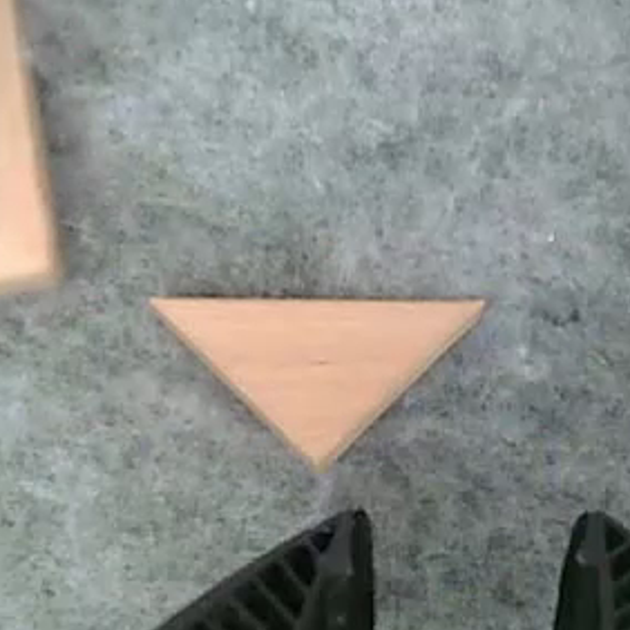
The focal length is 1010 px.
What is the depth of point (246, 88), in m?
0.160
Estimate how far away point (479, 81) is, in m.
0.165
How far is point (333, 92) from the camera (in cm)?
16.1
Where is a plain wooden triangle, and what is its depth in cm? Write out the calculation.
Position in the image: (316, 360)
Endpoints: (317, 298), (317, 465)
Size in the image = 465 - 298 = 167 px
Physical size ≈ 2.4 cm
Depth = focal length · physical size / size in the image = 1010 · 2.4 / 167 = 14.5 cm
